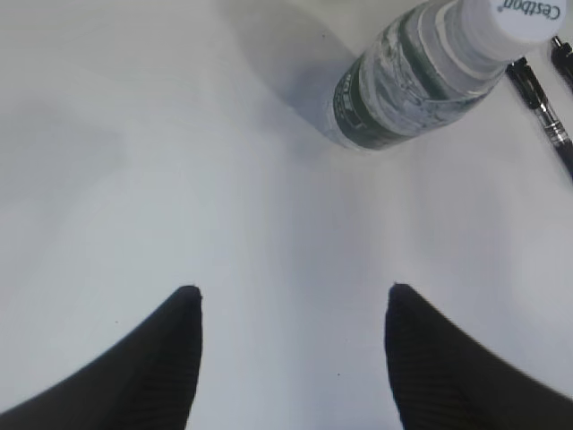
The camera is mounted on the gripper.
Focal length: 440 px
The side offset from the fingertips to the bottle works out to 60 mm to the right.
The side offset from the fingertips to the pen seen at (520, 72) works out to 173 mm to the right.
Looking down the gripper's axis, the fingertips are behind the bottle by 86 mm.
